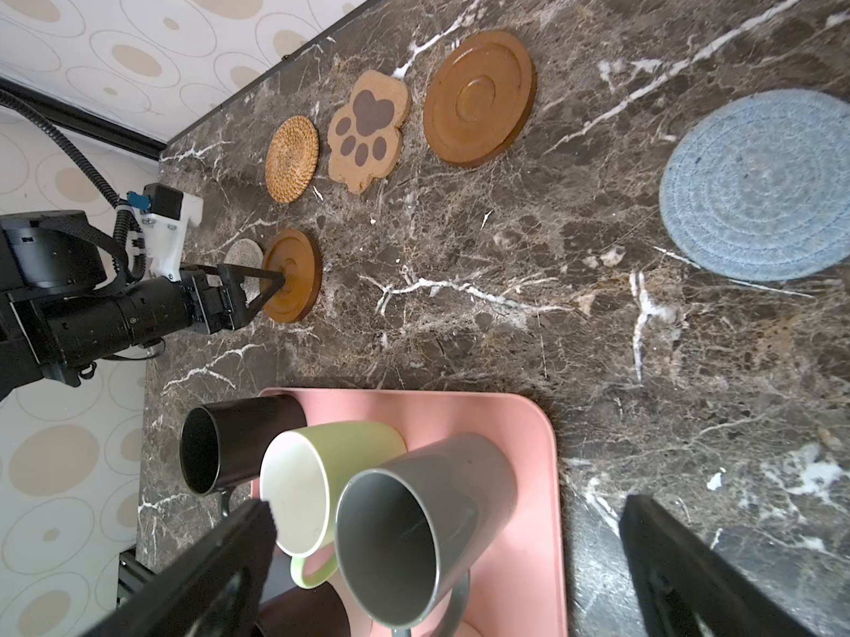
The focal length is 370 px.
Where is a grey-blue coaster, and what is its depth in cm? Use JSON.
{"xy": [775, 184], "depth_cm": 21.5}
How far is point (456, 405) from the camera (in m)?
0.316
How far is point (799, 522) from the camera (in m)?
0.202
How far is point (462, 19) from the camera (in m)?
0.350
